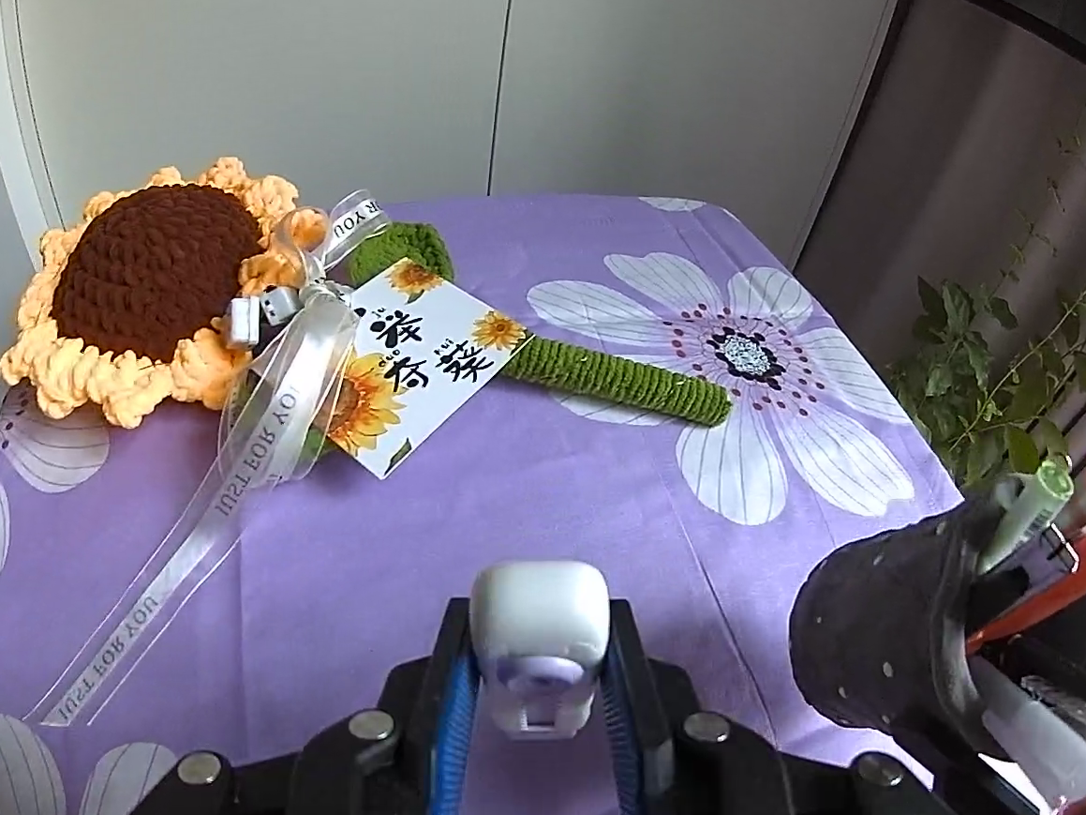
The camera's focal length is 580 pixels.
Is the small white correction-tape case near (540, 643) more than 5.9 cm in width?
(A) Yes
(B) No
B
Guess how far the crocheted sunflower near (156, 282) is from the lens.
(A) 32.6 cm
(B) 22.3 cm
B
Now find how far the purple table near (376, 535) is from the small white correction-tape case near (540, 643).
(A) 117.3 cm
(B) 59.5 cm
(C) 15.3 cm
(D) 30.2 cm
C
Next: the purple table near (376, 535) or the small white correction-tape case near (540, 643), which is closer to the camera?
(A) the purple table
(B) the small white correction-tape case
B
